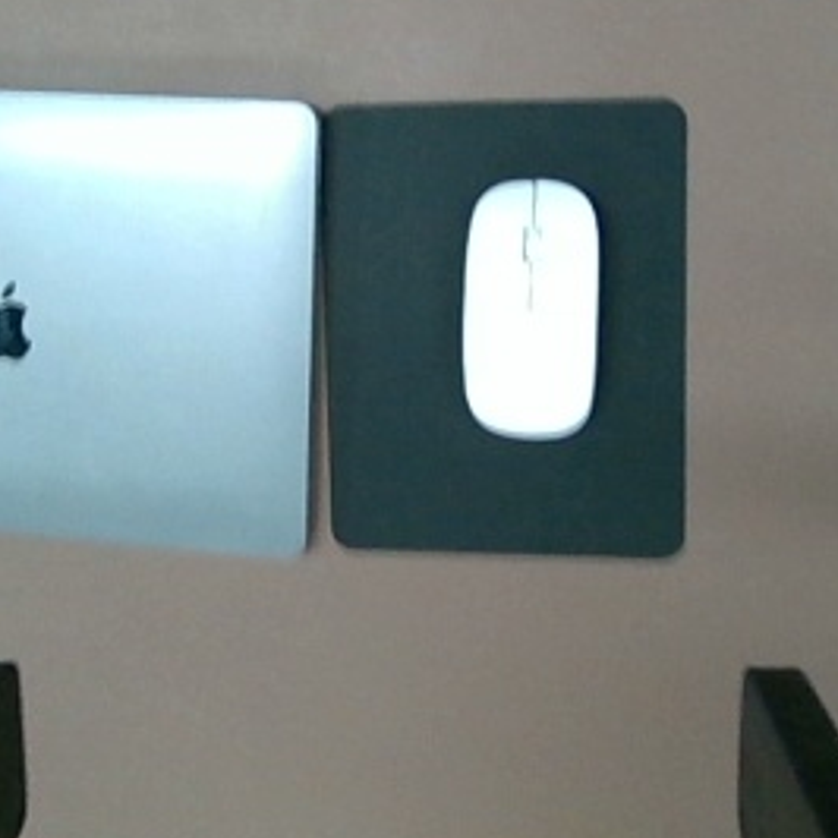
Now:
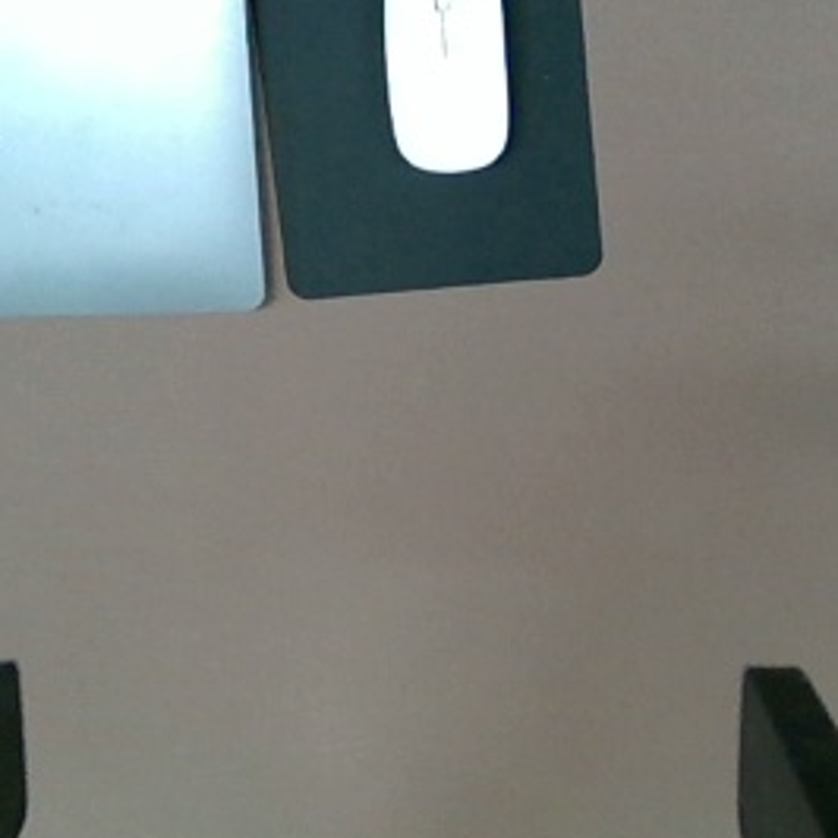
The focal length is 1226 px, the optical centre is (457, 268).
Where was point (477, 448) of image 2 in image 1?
[523, 736]
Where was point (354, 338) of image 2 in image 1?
[398, 600]
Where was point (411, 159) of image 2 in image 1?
[480, 415]
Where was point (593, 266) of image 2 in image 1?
[672, 551]
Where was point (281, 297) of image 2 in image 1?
[323, 546]
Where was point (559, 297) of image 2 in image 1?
[629, 581]
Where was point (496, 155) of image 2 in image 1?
[575, 422]
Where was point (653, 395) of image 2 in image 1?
[727, 701]
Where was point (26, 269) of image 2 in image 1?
[50, 485]
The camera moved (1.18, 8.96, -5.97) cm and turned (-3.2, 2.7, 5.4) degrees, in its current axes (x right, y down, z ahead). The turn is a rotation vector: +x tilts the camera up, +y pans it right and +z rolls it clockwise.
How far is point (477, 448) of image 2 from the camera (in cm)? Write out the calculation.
In image 1: (523, 736)
Lens distortion: small
Without the rotation = (523, 736) rotated by (3.2, -2.7, -5.4) degrees = (504, 653)
Parallax in y = 653 - 448 = 205 px
Pixels from centre = 653 - 268 = 385 px
Depth = (focal length × move down - pixels from centre × move ahead) / parallax = (1226 × 8.96 - 385 × (-5.97)) / 205 = (10984.96 - (-2298.45)) / 205 = 13283.41 / 205 = 64.8 cm
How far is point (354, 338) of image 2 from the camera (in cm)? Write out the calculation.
In image 1: (398, 600)
Lens distortion: small
Without the rotation = (398, 600) rotated by (3.2, -2.7, -5.4) degrees = (369, 535)
Parallax in y = 535 - 338 = 197 px
Pixels from centre = 535 - 268 = 267 px
Depth = (focal length × move down - pixels from centre × move ahead) / parallax = (1226 × 8.96 - 267 × (-5.97)) / 197 = (10984.96 - (-1593.99)) / 197 = 12578.95 / 197 = 63.9 cm
